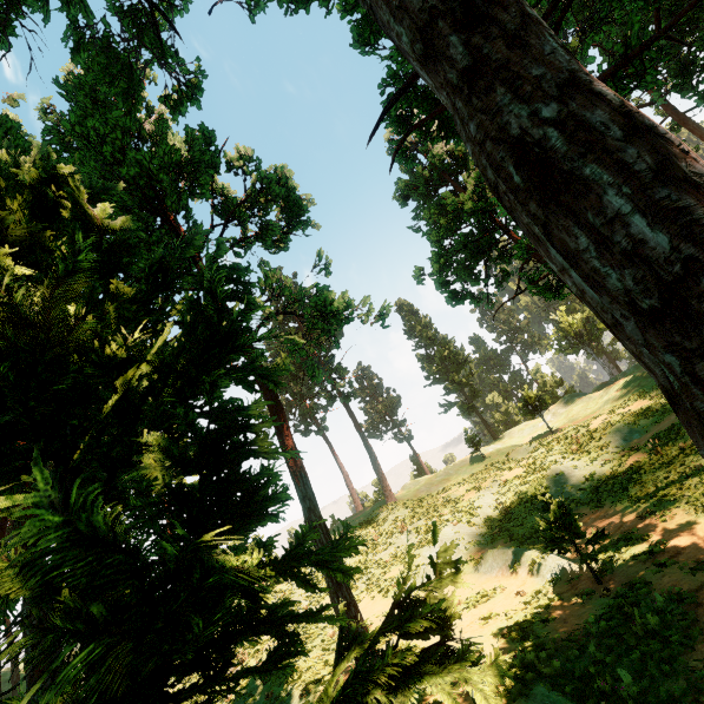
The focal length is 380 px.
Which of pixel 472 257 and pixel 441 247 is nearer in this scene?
pixel 441 247

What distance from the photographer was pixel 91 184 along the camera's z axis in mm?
4706

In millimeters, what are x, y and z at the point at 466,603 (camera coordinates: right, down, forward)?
(4629, 10207, 15130)

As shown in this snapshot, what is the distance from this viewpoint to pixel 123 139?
1047cm

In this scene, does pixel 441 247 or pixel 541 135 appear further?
pixel 441 247

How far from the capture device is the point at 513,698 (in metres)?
8.62

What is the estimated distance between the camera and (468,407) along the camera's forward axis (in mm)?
49953

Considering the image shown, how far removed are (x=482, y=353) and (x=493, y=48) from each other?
72.1 meters

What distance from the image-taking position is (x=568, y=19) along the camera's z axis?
44.5 feet

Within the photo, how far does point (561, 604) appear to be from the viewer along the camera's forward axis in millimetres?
12421

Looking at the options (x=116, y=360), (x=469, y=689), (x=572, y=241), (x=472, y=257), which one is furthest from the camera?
(x=472, y=257)

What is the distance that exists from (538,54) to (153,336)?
3.99 metres

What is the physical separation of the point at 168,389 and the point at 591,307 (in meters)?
2.82

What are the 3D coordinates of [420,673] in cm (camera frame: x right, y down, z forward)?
(66, 315, 363)

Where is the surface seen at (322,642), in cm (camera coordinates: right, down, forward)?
(-128, 1256, 1613)

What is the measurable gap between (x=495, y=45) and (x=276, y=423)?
105 inches

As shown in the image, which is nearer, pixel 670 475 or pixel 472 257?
pixel 670 475

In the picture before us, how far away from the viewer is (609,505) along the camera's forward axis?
1809cm

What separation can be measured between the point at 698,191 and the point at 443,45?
169 centimetres

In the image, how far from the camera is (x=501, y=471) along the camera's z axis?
31.1 metres

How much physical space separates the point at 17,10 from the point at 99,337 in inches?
398

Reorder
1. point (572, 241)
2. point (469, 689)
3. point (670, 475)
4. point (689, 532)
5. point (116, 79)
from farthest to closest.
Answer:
1. point (670, 475)
2. point (689, 532)
3. point (116, 79)
4. point (469, 689)
5. point (572, 241)

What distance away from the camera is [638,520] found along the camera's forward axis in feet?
49.6
